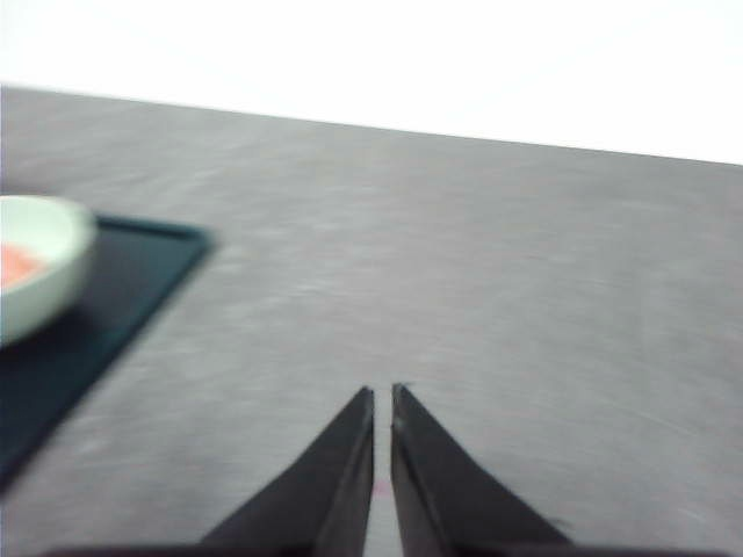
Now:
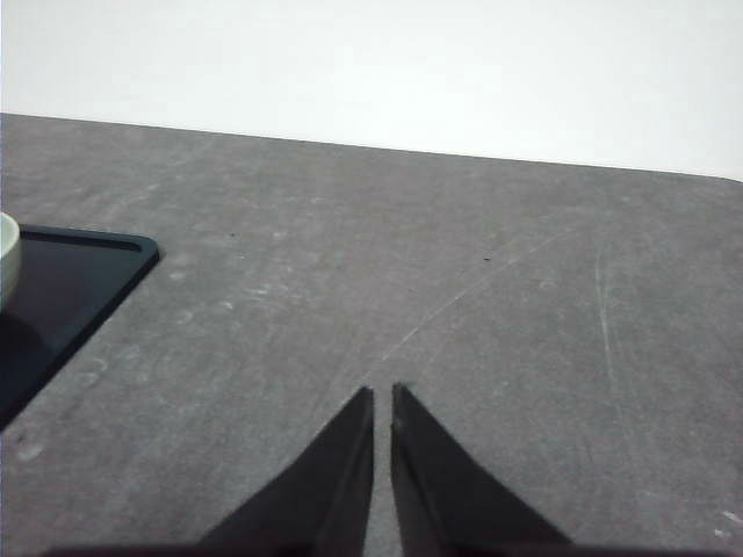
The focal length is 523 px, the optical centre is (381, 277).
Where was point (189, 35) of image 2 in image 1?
[244, 17]
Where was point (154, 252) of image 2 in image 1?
[202, 243]
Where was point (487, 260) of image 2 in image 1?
[534, 258]
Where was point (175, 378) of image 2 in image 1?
[223, 374]
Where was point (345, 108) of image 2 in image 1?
[396, 91]
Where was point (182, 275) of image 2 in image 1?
[234, 268]
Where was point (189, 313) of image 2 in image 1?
[238, 308]
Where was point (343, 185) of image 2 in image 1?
[391, 173]
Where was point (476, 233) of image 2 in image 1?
[525, 229]
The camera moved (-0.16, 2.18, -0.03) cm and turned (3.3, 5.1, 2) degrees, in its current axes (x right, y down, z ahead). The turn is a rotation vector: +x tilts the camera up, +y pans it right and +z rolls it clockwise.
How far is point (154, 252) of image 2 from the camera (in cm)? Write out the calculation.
In image 1: (202, 243)
Lens distortion: small
Without the rotation = (202, 243) rotated by (-3.3, -5.1, -2) degrees = (148, 280)
Parallax in y = 280 − 252 = 28 px
Pixels from centre = 280 − 277 = 3 px
Depth = (focal length × move down − pixels from centre × move ahead) ÷ parallax = (523 × 2.18 − 3 × (-0.03)) ÷ 28 = (1140.14 − (-0.09)) ÷ 28 = 1140.23 ÷ 28 = 40.7 cm
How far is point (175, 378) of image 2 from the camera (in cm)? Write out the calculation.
In image 1: (223, 374)
Lens distortion: small
Without the rotation = (223, 374) rotated by (-3.3, -5.1, -2) degrees = (172, 416)
Parallax in y = 416 − 378 = 38 px
Pixels from centre = 416 − 277 = 139 px
Depth = (focal length × move down − pixels from centre × move ahead) ÷ parallax = (523 × 2.18 − 139 × (-0.03)) ÷ 38 = (1140.14 − (-4.17)) ÷ 38 = 1144.31 ÷ 38 = 30.1 cm
